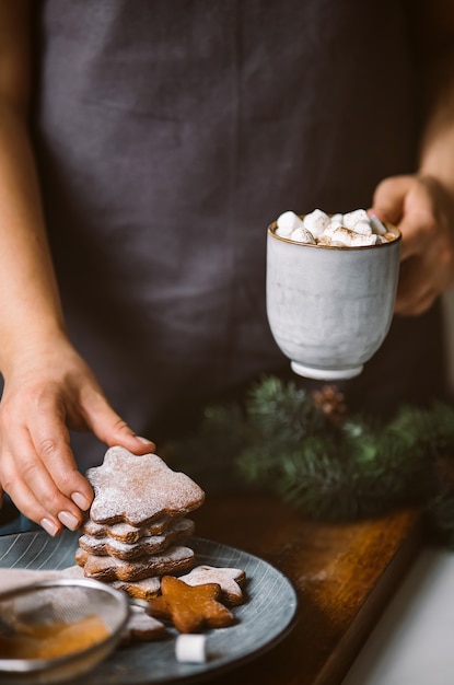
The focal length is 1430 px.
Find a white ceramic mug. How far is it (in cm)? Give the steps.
Location: (330, 302)
Edge pixels: (314, 378), (341, 247)
Apparent span = √((341 - 314)² + (378 - 247)²) = 134 px
Physical span ≈ 8.5 cm
Distance = focal length · physical span / apparent span = 1430 · 8.5 / 134 = 90.7 cm
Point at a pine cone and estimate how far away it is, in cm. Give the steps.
Location: (330, 404)
Edge pixels: (322, 387), (342, 421)
Apparent span = √((342 - 322)² + (421 - 387)²) = 39 px
Physical span ≈ 3.2 cm
Distance = focal length · physical span / apparent span = 1430 · 3.2 / 39 = 117.3 cm
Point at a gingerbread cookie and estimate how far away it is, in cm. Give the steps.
Location: (135, 566)
Edge pixels: (79, 565), (193, 560)
Apparent span = √((193 - 79)² + (565 - 560)²) = 114 px
Physical span ≈ 7.0 cm
Distance = focal length · physical span / apparent span = 1430 · 7.0 / 114 = 87.8 cm
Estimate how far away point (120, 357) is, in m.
1.165
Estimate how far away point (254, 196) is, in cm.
111.6
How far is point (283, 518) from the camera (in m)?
1.076
